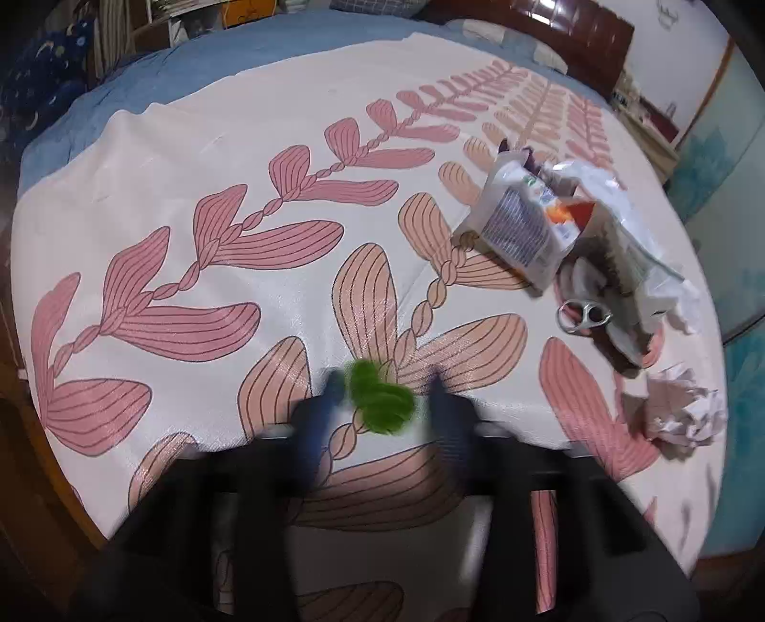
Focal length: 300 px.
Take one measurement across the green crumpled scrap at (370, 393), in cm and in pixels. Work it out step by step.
Physical size ~ 3.3 cm
Opposite edges: (345, 372), (406, 425)
Size in pixels = sqrt((406 - 345)**2 + (425 - 372)**2) = 81 px
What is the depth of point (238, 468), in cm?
6.5
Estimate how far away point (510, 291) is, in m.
0.152
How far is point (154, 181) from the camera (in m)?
0.165
